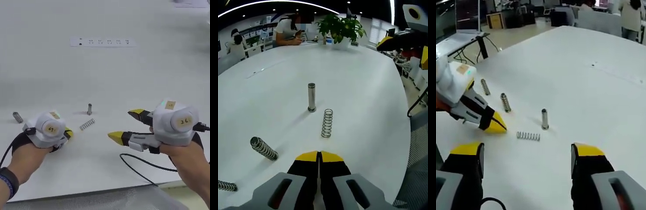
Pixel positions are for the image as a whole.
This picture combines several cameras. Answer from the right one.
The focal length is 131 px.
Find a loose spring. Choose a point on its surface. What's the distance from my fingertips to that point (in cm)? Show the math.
Where the fingertips would meet: at (528, 148), depth ≈ 12.5 cm
Loose spring: at (528, 136), depth ≈ 27.8 cm
Ahead = object depth - fingertip depth = 27.8 - 12.5 = 15.3 cm
Right of the fingertips ≈ 0.6 cm
Down from the fingertips ≈ 4.4 cm
Total distance = sqrt(ahead^2 + right^2 + down^2) = sqrt(15.3^2 + 0.6^2 + 4.4^2) = 15.9 cm
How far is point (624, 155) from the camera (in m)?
0.187
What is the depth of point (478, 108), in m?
0.270
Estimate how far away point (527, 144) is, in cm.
26.2
